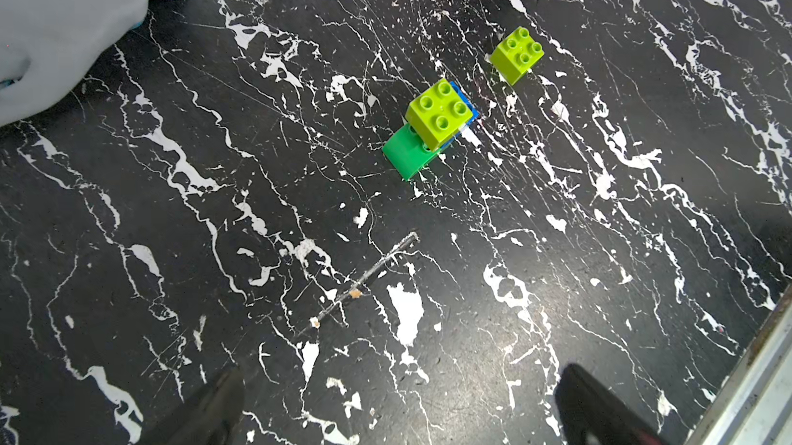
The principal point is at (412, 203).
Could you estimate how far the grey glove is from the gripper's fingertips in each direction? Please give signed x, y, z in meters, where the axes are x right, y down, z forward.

(-0.228, -0.176, 0.120)

